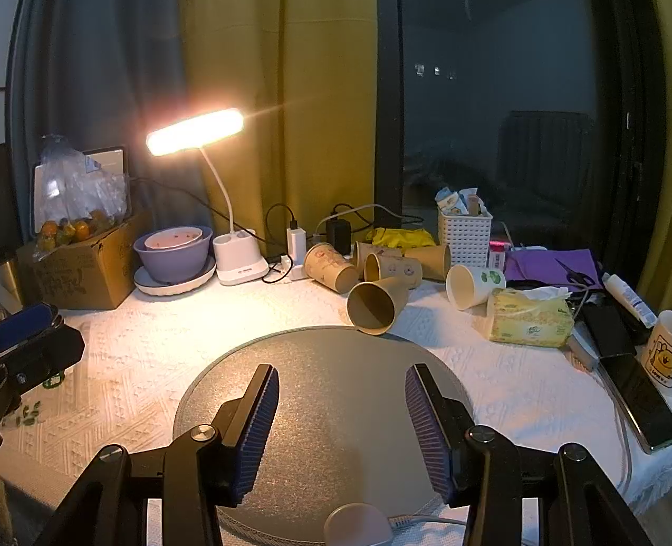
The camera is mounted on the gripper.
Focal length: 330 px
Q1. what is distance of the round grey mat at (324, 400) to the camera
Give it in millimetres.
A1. 324 mm

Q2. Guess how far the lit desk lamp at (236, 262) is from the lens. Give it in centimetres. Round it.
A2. 62 cm

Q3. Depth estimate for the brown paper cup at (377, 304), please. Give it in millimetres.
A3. 445 mm

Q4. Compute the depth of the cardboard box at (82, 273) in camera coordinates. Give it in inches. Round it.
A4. 18 in

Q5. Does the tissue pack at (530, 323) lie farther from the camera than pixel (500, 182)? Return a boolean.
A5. false

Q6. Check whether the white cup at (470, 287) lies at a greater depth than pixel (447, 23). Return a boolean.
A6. false

